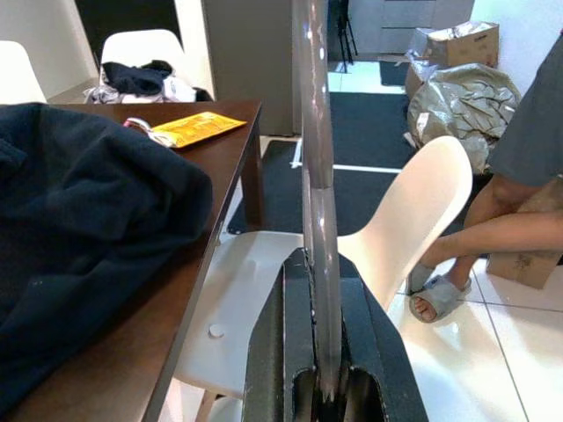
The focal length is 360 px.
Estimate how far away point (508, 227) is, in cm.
91.6
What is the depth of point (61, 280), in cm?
26.6
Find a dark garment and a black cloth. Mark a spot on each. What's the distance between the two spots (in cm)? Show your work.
Dark garment: at (142, 81), depth: about 111.3 cm
Black cloth: at (100, 202), depth: about 28.7 cm
Offset in the image plane: about 48.4 cm
Depth offset = 111.3 - 28.7 = 82.6 cm
Straight-line distance = sqrt(offset in the image plane^2 + depth offset^2) = sqrt(48.4^2 + 82.6^2) = 95.7 cm
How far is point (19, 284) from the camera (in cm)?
27.5
